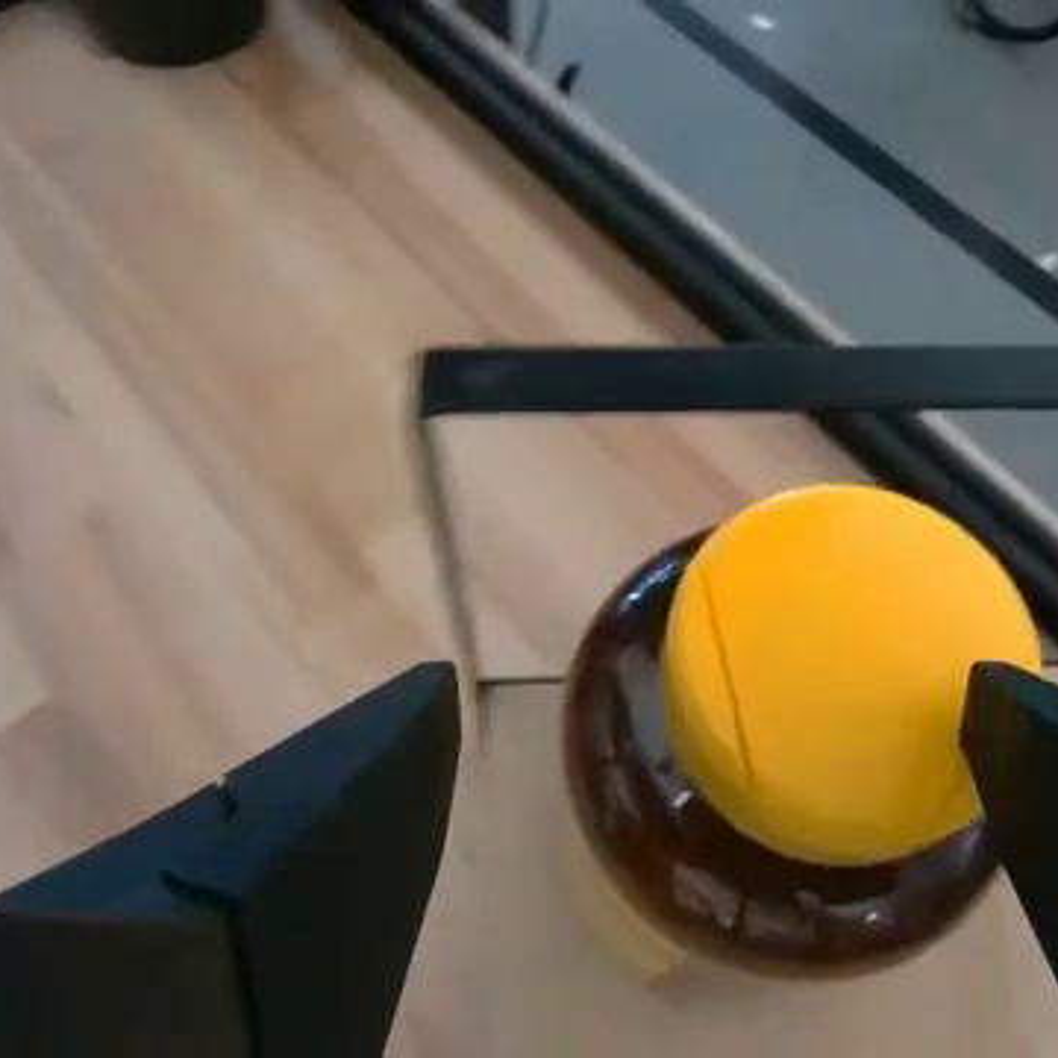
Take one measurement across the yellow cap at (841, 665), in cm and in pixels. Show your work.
Real span ≈ 4.8 cm
Edges: (770, 845), (907, 502)
Span in the image = √((907 − 770)² + (845 − 502)²) = 369 px
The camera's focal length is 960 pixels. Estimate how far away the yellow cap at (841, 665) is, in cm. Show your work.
Distance from the camera = focal length × real span / span in the image = 960 × 4.8 / 369 = 12.5 cm
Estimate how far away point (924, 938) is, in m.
0.136
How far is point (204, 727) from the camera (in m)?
0.285
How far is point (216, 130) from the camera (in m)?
0.398
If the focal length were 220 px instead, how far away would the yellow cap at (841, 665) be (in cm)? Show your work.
Distance from the camera = focal length × real span / span in the image = 220 × 4.8 / 369 = 2.9 cm
